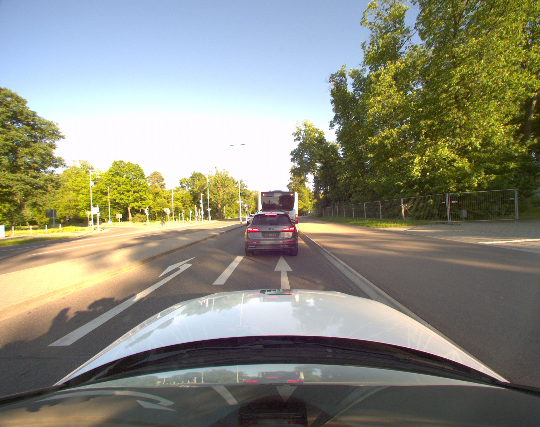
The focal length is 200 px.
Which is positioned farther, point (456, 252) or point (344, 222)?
point (344, 222)

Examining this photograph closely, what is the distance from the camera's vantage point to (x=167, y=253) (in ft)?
26.1

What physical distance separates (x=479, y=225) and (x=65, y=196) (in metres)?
93.9

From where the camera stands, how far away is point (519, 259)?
469cm

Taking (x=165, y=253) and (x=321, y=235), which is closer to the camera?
(x=165, y=253)

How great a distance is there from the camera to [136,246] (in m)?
9.10

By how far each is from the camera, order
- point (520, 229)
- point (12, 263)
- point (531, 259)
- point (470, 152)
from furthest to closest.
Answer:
point (470, 152), point (520, 229), point (12, 263), point (531, 259)

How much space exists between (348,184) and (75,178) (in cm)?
8560

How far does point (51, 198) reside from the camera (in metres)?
27.0

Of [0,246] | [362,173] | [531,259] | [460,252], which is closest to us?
[531,259]

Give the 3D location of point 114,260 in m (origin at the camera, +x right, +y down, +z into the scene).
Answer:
(-5.04, 1.51, 6.42)

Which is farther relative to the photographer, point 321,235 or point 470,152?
point 470,152

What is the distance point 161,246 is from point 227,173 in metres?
63.5

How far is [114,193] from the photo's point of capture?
6440 centimetres

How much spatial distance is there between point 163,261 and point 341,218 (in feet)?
80.5

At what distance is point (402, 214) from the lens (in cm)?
1754

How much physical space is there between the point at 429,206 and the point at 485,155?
21.8 feet

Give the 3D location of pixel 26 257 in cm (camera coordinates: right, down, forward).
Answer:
(-971, 176, 792)

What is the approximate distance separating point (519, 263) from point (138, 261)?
982 centimetres

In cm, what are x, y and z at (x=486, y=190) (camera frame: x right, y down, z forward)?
(1483, -150, 1410)

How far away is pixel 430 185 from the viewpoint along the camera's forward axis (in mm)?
16115

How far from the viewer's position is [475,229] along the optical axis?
9.85m

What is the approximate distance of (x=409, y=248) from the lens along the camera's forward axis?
21.7 feet
